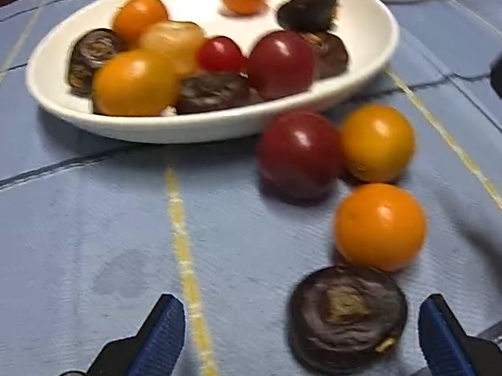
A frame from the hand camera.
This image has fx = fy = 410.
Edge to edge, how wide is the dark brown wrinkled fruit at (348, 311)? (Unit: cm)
Approx. 3.9 centimeters
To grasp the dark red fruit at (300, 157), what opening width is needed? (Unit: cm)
Approx. 3.7 centimeters
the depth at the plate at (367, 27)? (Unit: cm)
Approx. 28.3 centimeters
